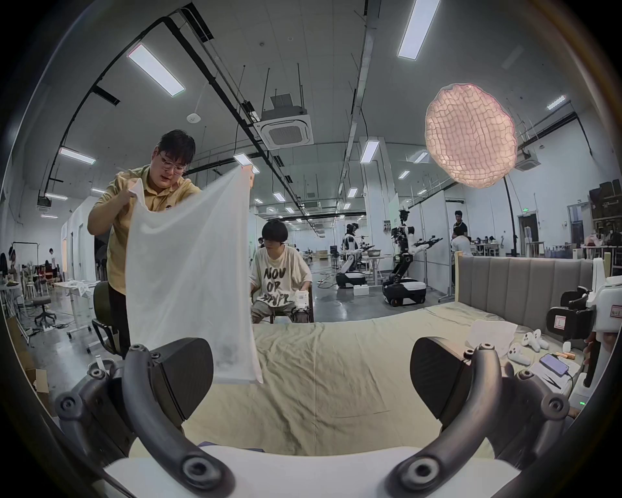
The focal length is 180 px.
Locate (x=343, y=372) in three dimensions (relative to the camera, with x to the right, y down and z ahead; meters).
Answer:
(0.122, 0.472, 0.601)

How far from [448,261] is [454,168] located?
1856mm

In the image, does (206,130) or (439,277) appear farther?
(206,130)

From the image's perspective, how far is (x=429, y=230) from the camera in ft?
9.927

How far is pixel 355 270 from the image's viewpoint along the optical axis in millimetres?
4527

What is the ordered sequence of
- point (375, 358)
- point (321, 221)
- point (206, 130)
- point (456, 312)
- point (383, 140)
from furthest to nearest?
point (321, 221), point (383, 140), point (206, 130), point (456, 312), point (375, 358)

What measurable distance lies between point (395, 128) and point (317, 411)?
23.934 feet

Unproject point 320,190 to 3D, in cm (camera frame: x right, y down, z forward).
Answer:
(42.3, -265.5, 799.7)

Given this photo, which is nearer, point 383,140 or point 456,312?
point 456,312

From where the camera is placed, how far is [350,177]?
6977mm

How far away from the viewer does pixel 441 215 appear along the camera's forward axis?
2525mm

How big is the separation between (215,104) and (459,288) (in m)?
6.105

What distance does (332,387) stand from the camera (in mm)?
514

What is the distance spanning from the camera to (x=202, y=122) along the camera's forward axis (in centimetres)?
403.4

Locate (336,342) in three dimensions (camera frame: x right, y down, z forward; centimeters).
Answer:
(12.5, 47.4, 85.6)

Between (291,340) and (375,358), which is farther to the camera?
(291,340)

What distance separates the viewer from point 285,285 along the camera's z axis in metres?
1.556

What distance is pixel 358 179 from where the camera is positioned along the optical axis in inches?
270.78

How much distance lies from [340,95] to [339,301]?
5.209 metres

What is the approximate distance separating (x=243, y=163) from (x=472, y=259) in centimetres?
498.6

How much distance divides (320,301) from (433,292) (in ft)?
7.216

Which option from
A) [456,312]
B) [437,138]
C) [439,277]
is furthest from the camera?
[439,277]

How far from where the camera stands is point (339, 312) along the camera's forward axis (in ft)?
8.942
